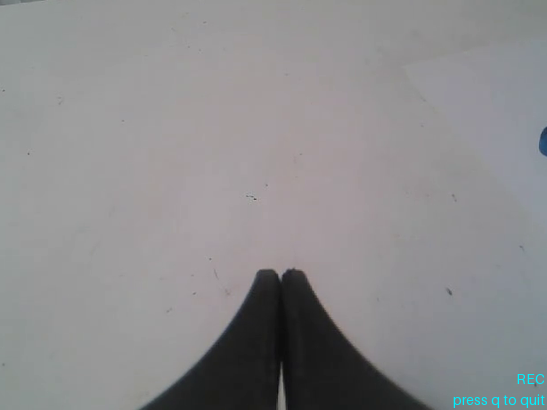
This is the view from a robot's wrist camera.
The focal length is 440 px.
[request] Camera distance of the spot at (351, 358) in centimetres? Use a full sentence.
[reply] The range from the camera to the spot at (351, 358) is 7.7 centimeters.
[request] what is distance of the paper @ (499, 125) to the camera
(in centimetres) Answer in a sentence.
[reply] The distance between the camera and the paper @ (499, 125) comes out to 32.4 centimeters.
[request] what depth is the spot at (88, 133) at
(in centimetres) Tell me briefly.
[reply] The camera depth at the spot at (88, 133) is 36.3 centimeters.
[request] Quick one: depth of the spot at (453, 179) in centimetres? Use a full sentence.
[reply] The camera is separated from the spot at (453, 179) by 28.5 centimeters.
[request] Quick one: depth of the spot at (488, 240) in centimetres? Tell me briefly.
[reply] The spot at (488, 240) sits 24.7 centimeters from the camera.
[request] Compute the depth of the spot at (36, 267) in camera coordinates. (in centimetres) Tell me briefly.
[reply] The camera depth at the spot at (36, 267) is 26.6 centimeters.
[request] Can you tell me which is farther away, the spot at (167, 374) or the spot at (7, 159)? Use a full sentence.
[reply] As for the spot at (167, 374) and the spot at (7, 159), the farther away is the spot at (7, 159).
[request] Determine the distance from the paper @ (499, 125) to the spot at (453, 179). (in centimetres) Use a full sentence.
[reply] The spot at (453, 179) lies at a distance from the paper @ (499, 125) of about 7.6 centimeters.
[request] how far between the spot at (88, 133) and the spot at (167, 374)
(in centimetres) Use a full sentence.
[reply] The direct distance between the spot at (88, 133) and the spot at (167, 374) works out to 23.1 centimeters.
